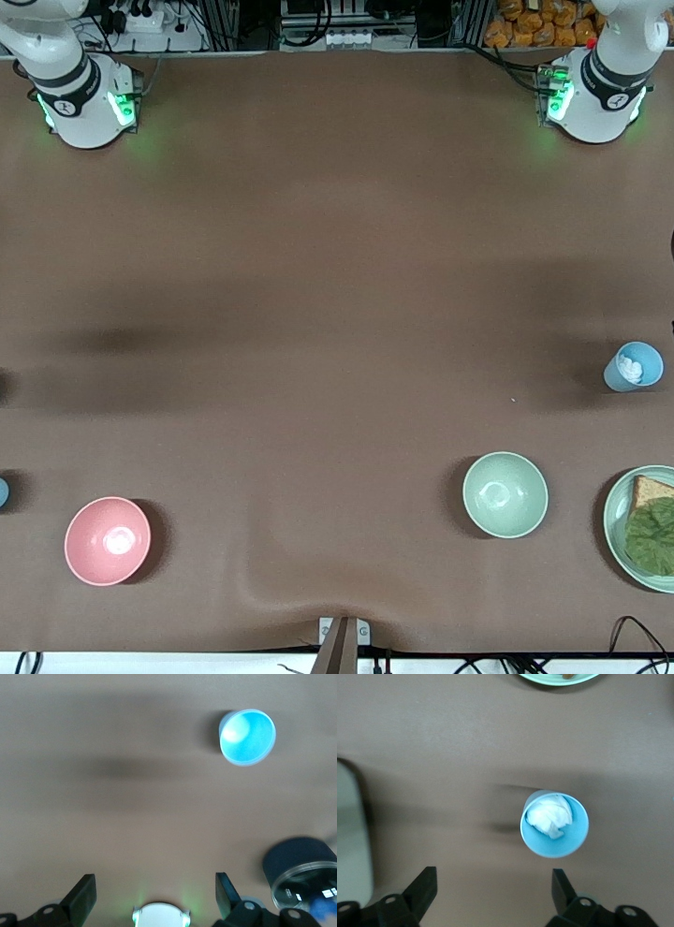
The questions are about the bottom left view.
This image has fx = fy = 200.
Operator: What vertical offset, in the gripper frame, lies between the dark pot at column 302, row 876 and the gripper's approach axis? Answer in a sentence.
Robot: Moving 127 mm down aligns it.
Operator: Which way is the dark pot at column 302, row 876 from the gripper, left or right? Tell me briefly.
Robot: Right, no doubt.
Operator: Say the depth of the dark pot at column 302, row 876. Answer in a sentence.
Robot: It's 422 mm away.
